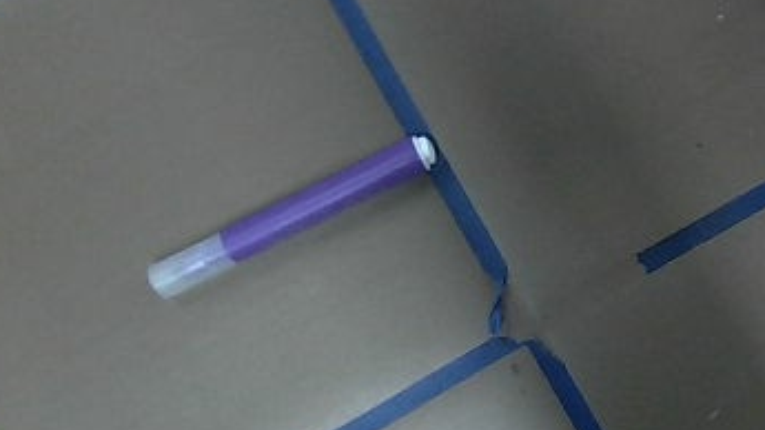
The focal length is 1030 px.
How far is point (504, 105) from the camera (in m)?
0.438
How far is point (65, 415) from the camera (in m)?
0.454
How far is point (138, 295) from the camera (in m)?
0.448
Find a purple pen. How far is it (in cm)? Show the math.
Position in the image: (409, 158)
Opposite edges: (154, 285), (432, 146)
Span in pixels = sqrt((432 - 154)**2 + (285 - 146)**2) = 311 px
Physical span ~ 13.6 cm
Depth = focal length * physical span / span in pixels = 1030 * 13.6 / 311 = 45.0 cm
